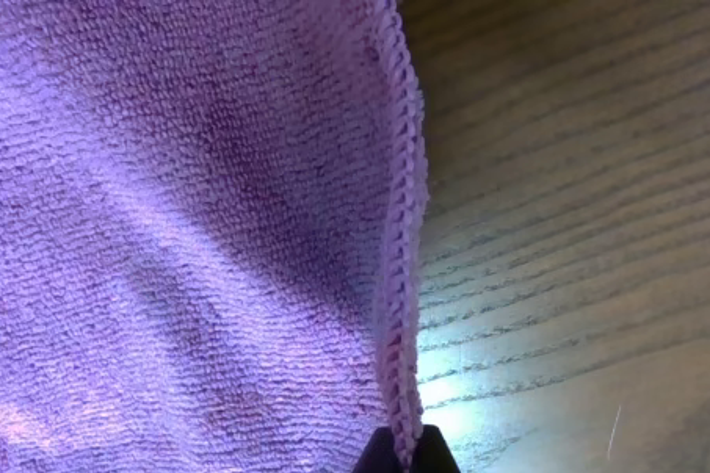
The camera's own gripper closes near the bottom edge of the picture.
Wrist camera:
[request] How far from the tips of my gripper is the cloth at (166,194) (centimetres)?
[reply] 7.8 cm.
